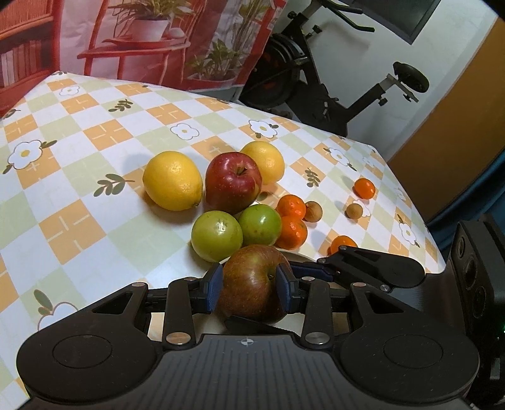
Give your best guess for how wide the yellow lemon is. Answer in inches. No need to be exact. 2
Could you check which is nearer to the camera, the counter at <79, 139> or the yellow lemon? yellow lemon
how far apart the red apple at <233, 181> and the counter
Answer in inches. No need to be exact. 9
